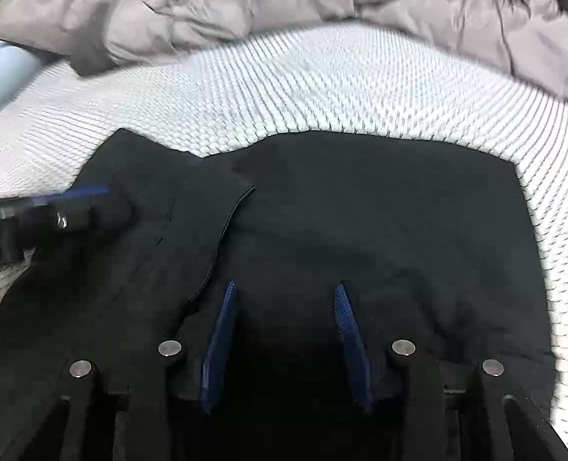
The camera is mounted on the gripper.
**Question:** How much extra depth does point (56, 51) have over point (232, 248)?
Options: 297 mm | 518 mm
**Answer:** 297 mm

**Question:** How much extra depth does the white mattress at pixel (372, 95) have over point (237, 413)?
Options: 364 mm | 176 mm
**Answer:** 176 mm

**Question:** How much extra depth does point (437, 28) have over point (459, 232)?
Options: 188 mm | 49 mm | 96 mm
**Answer:** 188 mm

